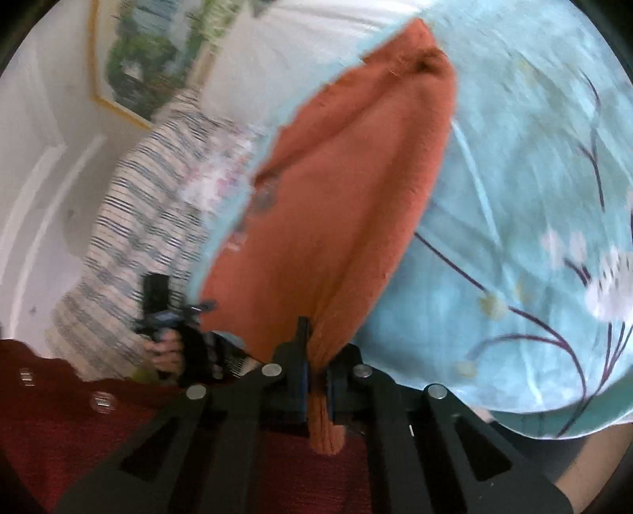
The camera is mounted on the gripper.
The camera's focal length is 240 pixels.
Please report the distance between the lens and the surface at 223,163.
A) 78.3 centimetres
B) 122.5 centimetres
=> A)
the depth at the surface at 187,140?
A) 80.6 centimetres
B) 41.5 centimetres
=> A)
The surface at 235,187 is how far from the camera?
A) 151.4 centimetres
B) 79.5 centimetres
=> B)
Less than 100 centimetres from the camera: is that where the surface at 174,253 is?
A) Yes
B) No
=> A)
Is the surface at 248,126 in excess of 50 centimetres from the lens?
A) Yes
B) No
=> A)
